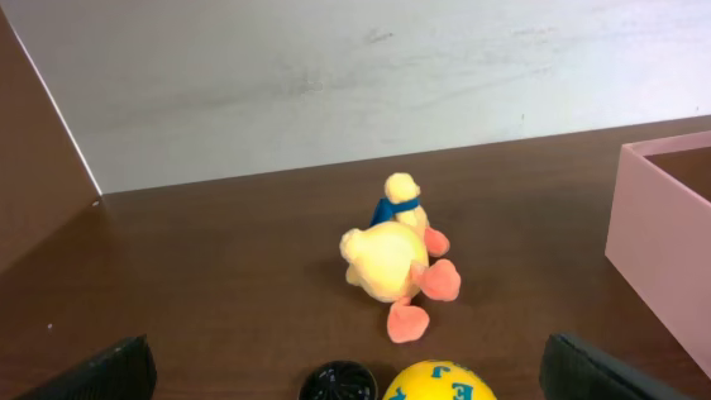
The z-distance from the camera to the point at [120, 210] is 64.4 centimeters.
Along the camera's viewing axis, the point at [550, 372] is 9.1 centimeters out.
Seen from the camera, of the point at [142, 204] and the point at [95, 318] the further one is the point at [142, 204].
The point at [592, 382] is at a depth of 7.6 centimeters.
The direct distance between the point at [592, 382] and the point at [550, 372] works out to 1.6 centimeters.
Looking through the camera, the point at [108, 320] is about 40.1 centimeters away.
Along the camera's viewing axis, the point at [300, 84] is 59.7 centimeters out.
